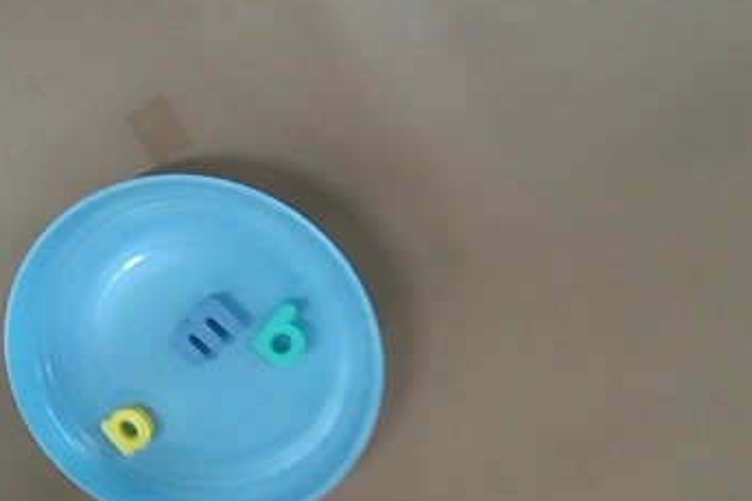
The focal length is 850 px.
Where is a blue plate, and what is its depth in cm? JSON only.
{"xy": [182, 303], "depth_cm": 44.5}
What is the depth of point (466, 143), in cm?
40.5
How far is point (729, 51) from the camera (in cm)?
37.8
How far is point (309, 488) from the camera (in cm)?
45.3
